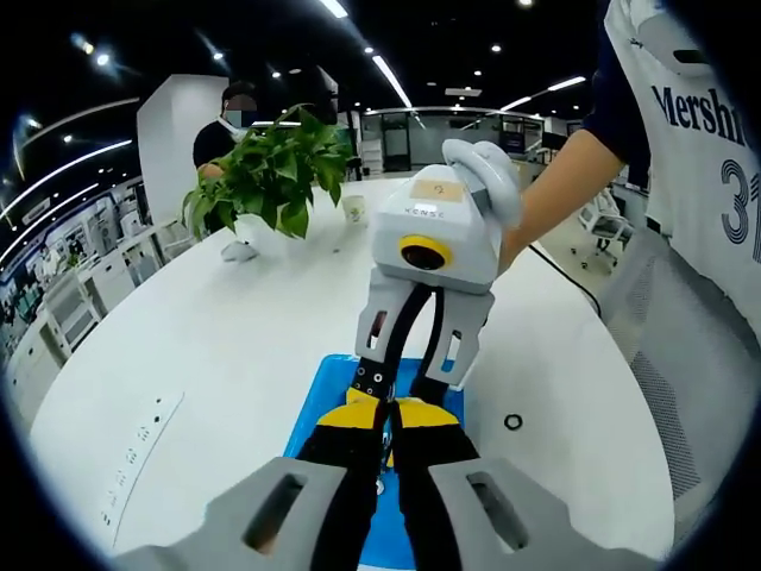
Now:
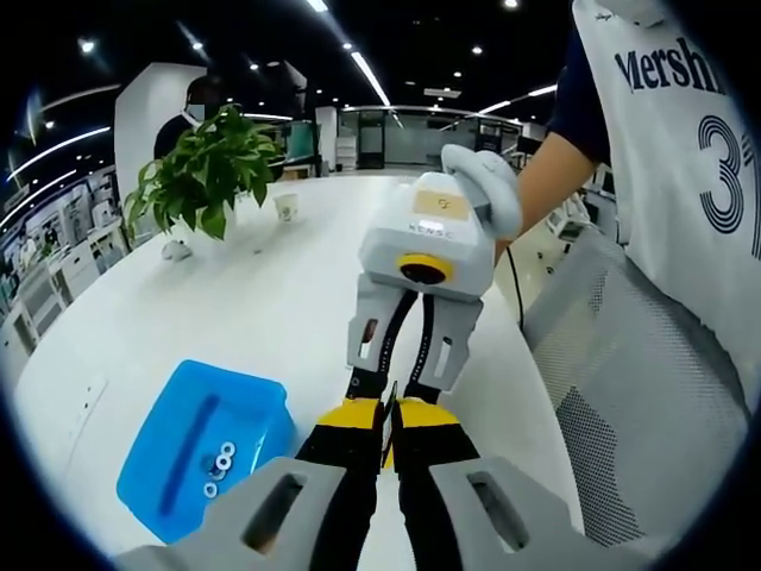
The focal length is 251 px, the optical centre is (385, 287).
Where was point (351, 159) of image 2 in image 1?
[377, 163]
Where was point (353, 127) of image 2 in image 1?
[377, 131]
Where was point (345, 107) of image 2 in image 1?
[367, 111]
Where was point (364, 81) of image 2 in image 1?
[386, 84]
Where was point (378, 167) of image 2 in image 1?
[405, 169]
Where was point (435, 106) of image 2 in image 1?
[457, 105]
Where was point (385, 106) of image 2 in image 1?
[407, 108]
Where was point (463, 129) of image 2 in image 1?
[485, 126]
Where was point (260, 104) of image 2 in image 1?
[284, 111]
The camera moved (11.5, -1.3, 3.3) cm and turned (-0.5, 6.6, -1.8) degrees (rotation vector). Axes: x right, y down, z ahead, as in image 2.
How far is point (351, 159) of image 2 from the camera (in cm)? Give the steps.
Match in image 1: (377, 163)
Lens distortion: too large to triangulate
Depth ≈ 533.6 cm
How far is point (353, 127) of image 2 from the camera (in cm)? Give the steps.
Match in image 1: (377, 131)
Lens distortion: too large to triangulate
Depth ≈ 499.3 cm
